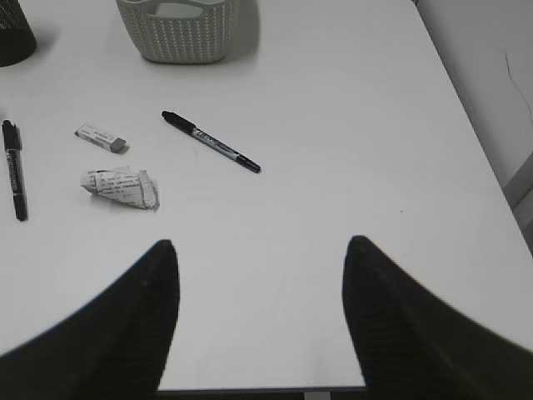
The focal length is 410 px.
Input: hmm, the waste paper at column 120, row 187... left of my hand or right?
Output: Left.
Input: How far should the end effector advance along its axis to be level with the waste paper at column 120, row 187 in centimetres?
Output: 25.4 centimetres.
